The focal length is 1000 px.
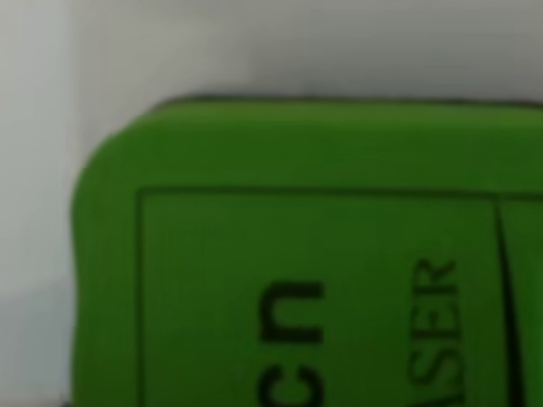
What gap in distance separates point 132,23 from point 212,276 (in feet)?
0.129

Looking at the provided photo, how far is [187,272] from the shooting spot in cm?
9.5

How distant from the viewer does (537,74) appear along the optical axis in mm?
121

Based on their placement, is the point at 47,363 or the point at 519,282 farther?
the point at 47,363

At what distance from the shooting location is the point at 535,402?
3.76 inches

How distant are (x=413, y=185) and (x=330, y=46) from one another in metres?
0.033

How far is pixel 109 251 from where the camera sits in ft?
0.313

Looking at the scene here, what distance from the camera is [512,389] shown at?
0.313 feet

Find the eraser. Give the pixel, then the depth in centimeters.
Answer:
(365, 345), 9.6 centimeters

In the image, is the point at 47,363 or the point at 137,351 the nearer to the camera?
the point at 137,351

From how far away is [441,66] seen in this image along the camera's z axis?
12.1cm

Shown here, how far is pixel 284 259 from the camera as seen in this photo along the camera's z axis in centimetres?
9.5

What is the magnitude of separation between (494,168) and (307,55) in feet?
0.118

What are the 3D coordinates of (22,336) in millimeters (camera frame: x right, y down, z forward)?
(-32, 17, 132)

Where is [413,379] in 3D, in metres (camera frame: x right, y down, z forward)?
(0.014, 0.017, 0.096)

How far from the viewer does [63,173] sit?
0.413 ft
